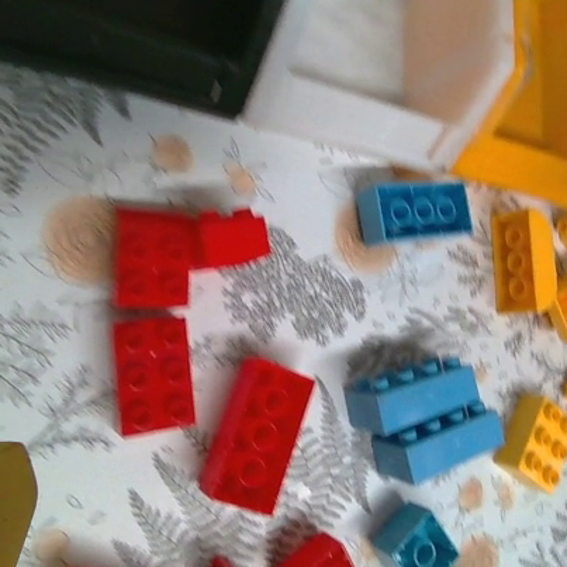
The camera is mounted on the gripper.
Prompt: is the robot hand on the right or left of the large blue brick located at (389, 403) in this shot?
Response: left

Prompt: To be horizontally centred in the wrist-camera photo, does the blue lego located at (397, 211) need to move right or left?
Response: left

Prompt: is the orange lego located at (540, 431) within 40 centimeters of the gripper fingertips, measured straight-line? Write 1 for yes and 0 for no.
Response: 1

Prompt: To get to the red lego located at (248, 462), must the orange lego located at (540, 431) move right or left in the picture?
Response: left

